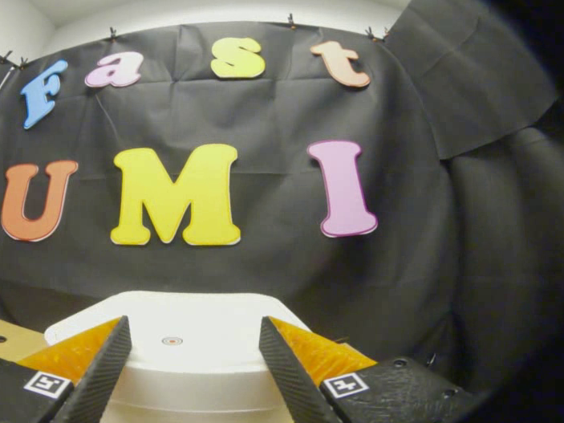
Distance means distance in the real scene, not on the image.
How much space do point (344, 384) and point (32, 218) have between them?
86.9cm

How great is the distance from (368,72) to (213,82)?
57.5 cm

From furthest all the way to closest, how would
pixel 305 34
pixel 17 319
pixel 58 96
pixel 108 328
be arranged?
pixel 305 34 → pixel 58 96 → pixel 17 319 → pixel 108 328

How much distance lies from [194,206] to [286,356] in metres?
0.574

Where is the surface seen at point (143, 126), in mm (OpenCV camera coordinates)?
(-389, -292, 634)

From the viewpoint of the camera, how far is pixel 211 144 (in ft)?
2.184

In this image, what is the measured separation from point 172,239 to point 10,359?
0.589m

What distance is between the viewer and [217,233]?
2.059 feet

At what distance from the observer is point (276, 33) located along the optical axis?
80.1 centimetres

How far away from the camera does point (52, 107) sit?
0.575 metres

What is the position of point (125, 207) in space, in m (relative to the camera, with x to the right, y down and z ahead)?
(-0.407, -0.013, 0.583)

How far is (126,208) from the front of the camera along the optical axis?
58.3cm

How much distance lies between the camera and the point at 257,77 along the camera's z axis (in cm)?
75.2

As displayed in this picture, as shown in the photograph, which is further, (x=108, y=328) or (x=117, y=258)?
(x=117, y=258)

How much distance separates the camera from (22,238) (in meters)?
0.464

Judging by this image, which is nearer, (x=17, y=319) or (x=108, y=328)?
(x=108, y=328)

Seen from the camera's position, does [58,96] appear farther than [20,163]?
Yes

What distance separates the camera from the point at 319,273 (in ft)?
2.138

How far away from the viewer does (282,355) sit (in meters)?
0.113

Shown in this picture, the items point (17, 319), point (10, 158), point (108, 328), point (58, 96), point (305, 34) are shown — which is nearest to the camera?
point (108, 328)

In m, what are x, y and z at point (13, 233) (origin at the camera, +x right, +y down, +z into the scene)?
(-0.806, 0.079, 0.456)

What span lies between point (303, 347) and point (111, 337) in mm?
104

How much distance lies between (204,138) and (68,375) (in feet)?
2.301
